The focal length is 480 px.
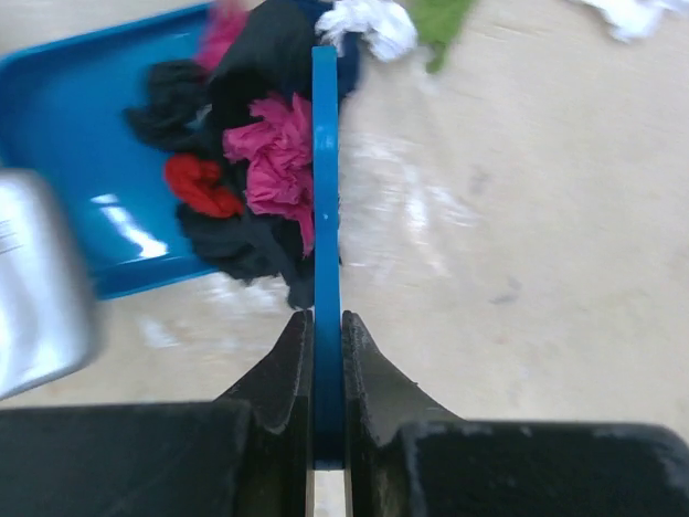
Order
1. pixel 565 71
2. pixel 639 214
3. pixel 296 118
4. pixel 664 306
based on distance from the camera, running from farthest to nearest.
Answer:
pixel 664 306
pixel 639 214
pixel 565 71
pixel 296 118

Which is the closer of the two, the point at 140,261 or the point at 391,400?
the point at 391,400

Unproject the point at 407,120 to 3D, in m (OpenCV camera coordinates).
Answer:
(0.033, -0.071, 0.250)

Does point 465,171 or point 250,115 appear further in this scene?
point 465,171

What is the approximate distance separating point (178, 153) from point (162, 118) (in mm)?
17

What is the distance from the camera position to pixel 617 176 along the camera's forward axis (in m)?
0.266

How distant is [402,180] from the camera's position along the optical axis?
0.852 ft

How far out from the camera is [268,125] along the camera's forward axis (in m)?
0.194

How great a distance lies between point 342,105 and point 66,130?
137 millimetres

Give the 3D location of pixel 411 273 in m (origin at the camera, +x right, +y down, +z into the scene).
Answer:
(0.038, 0.009, 0.278)

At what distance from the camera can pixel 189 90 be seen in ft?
0.698

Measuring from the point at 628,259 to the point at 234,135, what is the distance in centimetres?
23.4

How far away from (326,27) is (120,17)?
0.099m

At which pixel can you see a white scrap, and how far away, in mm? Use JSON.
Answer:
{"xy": [370, 22], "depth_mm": 228}

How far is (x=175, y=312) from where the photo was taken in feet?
0.909

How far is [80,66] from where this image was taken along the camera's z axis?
0.222 m

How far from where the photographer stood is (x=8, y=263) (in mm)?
83

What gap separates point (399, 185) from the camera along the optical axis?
0.260 metres
